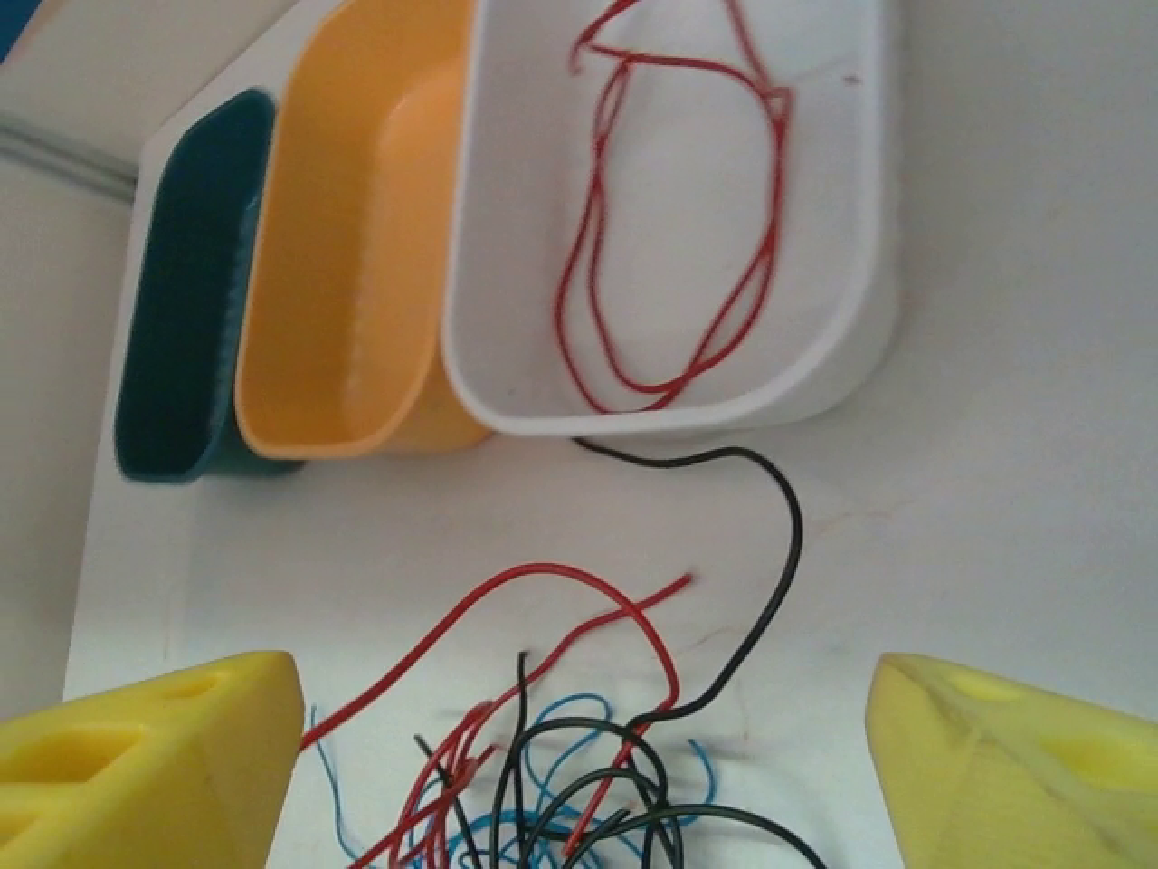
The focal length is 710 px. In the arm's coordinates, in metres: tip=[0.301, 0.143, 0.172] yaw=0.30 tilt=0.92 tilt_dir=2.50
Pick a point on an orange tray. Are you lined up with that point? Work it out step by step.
Orange tray: pixel (339, 366)
Going straight down, the gripper lands at: (904, 641)
Error right in the picture ≈ -0.294 m
Error up in the picture ≈ 0.145 m
Picture right, in the arm's axes = (cos(yaw), sin(yaw)) = (cos(0.30), sin(0.30)) = (0.955, 0.296)
Picture up, in the arm's axes = (-sin(yaw), cos(yaw)) = (-0.296, 0.955)
Move = error right × picture right + error up × picture up = -0.294 × (0.955, 0.296) + 0.145 × (-0.296, 0.955) = (-0.324, 0.051) m
Target = tip + move = (0.301, 0.143) + (-0.324, 0.051) = (-0.023, 0.194) m
Length of the move = √((-0.324)² + 0.051²) = 0.328 m
Lined up (within 0.02 m)? 0.328 ≥ 0.02, so no
